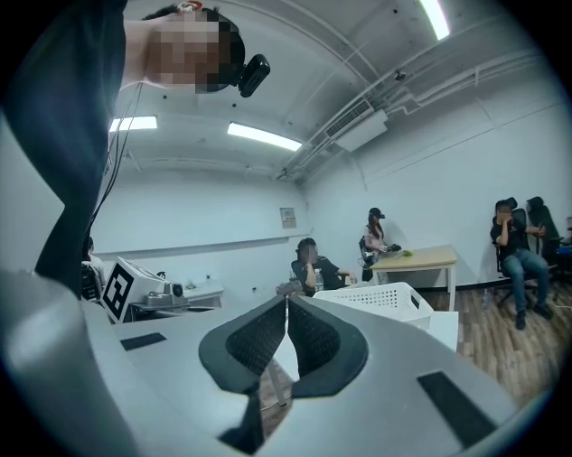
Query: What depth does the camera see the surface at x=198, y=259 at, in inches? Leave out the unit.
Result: 93.5
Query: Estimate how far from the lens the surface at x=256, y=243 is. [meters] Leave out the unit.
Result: 3.059
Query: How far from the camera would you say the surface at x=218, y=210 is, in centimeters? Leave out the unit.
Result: 270.1
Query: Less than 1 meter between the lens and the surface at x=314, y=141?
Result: No.
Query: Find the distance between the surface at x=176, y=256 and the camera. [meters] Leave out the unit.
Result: 2.170
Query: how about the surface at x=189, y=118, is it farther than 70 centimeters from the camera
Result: Yes.
